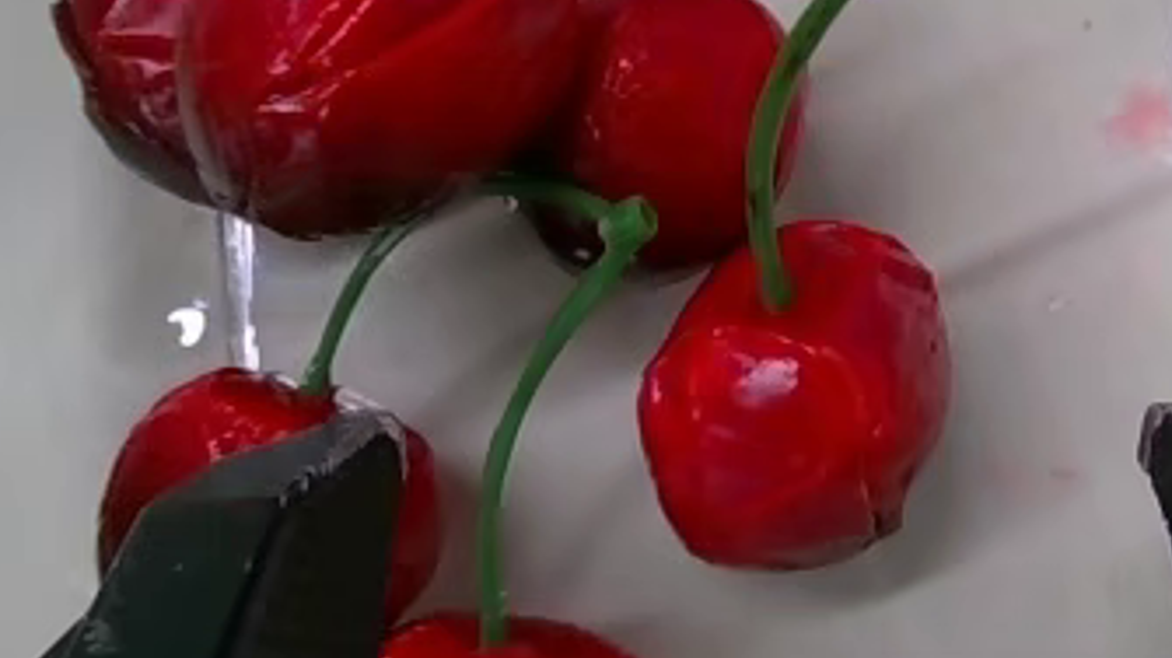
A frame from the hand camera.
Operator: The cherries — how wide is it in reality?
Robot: 1.0 inches
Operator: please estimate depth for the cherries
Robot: 4.2 inches
